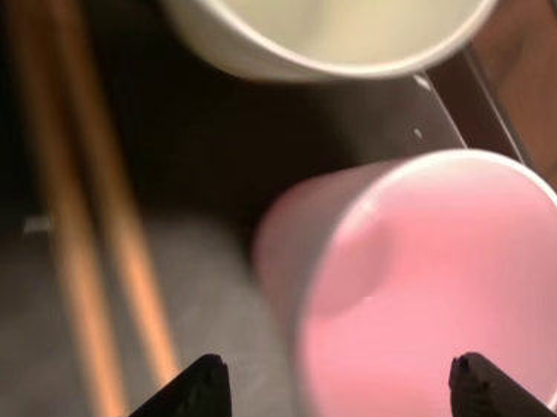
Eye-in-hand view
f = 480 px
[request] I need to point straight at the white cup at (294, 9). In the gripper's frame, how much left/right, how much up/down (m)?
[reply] left 0.014m and up 0.061m
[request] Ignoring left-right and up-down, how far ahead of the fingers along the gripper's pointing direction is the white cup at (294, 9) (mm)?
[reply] 108mm
